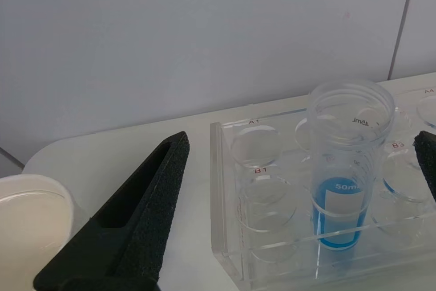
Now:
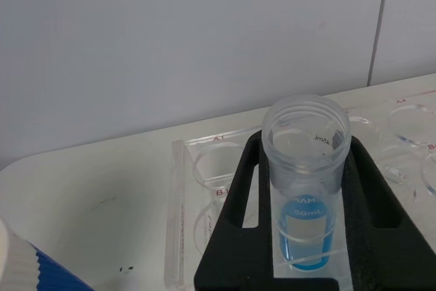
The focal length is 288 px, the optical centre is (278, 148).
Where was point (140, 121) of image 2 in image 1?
[179, 105]
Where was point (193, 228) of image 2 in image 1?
[233, 204]
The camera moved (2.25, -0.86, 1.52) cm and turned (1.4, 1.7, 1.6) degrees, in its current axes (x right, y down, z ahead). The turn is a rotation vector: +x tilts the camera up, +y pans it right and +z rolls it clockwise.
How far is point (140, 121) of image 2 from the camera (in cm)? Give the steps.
Match in image 1: (179, 105)
Lens distortion: small
Corrected for the turn = (179, 105) rotated by (-1.4, -1.7, -1.6) degrees = (169, 115)
Parallax in x = 169 − 140 = 29 px
Pixels from centre = 169 − 278 = -109 px
Depth = (focal length × move right − pixels from centre × move ahead) / parallax = (288 × 2.25 − (-109) × 1.52) / 29 = (648 − (-165.68)) / 29 = 813.68 / 29 = 28.1 cm
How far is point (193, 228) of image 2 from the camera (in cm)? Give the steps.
Match in image 1: (233, 204)
Lens distortion: small
Corrected for the turn = (233, 204) rotated by (-1.4, -1.7, -1.6) degrees = (226, 213)
Parallax in x = 226 − 193 = 33 px
Pixels from centre = 226 − 278 = -52 px
Depth = (focal length × move right − pixels from centre × move ahead) / parallax = (288 × 2.25 − (-52) × 1.52) / 33 = (648 − (-79.04)) / 33 = 727.04 / 33 = 22.0 cm
